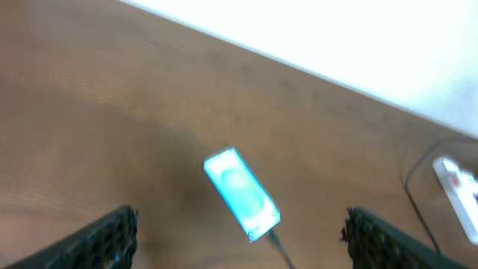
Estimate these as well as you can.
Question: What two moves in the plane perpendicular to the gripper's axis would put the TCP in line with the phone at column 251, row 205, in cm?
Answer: right: 1.7 centimeters / down: 20.0 centimeters

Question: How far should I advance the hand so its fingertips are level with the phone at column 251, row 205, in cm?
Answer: 23.0 centimeters

